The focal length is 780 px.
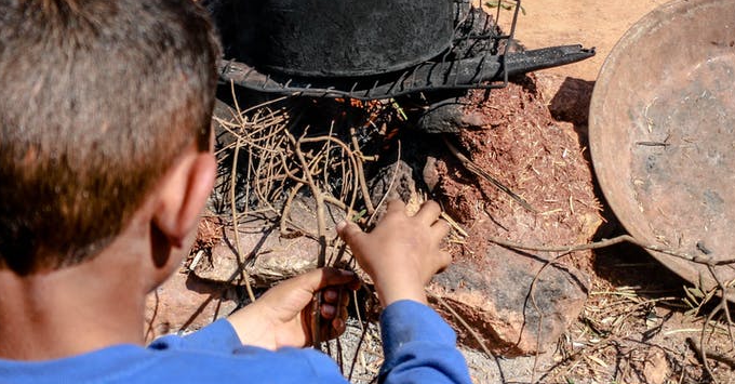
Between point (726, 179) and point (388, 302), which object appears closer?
point (388, 302)

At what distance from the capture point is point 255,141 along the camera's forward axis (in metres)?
3.25

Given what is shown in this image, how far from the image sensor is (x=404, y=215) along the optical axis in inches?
76.4

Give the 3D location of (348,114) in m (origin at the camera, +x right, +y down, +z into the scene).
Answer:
(-0.08, -0.34, 3.37)

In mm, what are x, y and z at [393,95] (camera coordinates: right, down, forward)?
(105, -380, 3078)

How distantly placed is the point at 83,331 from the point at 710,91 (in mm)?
3327

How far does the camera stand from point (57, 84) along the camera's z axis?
1.01 m

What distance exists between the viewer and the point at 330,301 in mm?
2138

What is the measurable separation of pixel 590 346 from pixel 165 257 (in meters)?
2.31

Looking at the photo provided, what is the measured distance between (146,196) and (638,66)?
9.83 ft

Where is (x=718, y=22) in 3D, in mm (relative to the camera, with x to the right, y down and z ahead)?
(1672, -809, 3686)

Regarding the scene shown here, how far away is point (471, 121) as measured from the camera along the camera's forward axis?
3163 mm

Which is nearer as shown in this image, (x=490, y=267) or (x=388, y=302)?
(x=388, y=302)

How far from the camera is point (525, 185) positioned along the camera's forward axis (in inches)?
130

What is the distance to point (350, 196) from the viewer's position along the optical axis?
11.4 ft

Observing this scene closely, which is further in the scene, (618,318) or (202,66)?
(618,318)

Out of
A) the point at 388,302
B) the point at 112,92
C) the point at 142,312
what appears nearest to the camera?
the point at 112,92

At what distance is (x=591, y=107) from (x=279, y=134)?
137 cm

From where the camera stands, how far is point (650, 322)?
3292mm

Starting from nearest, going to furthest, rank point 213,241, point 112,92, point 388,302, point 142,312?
point 112,92, point 142,312, point 388,302, point 213,241

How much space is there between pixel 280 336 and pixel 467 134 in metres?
1.46

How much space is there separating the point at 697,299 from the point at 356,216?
1.47 metres

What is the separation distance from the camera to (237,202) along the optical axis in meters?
3.37
